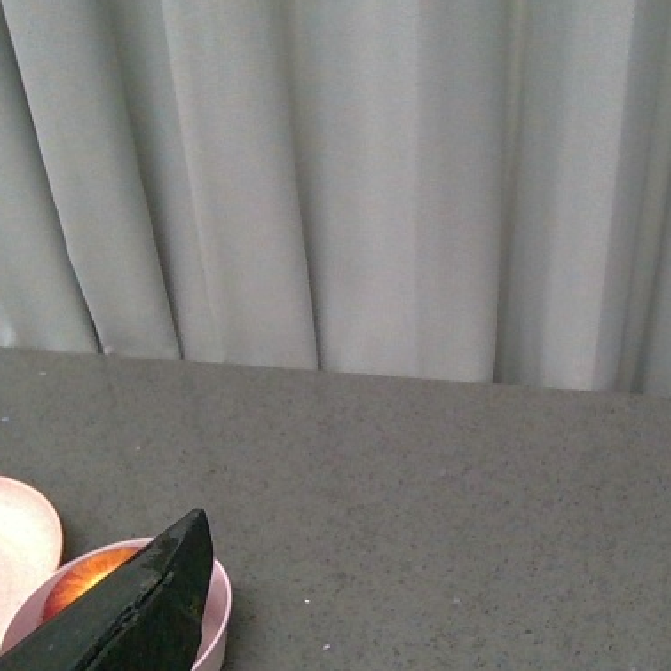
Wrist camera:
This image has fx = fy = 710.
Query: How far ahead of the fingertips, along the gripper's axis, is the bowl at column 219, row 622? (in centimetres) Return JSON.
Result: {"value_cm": 19.5}
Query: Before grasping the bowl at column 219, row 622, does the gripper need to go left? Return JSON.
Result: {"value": true}
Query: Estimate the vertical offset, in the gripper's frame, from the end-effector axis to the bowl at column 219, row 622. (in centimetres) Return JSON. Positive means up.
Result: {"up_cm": -25.2}
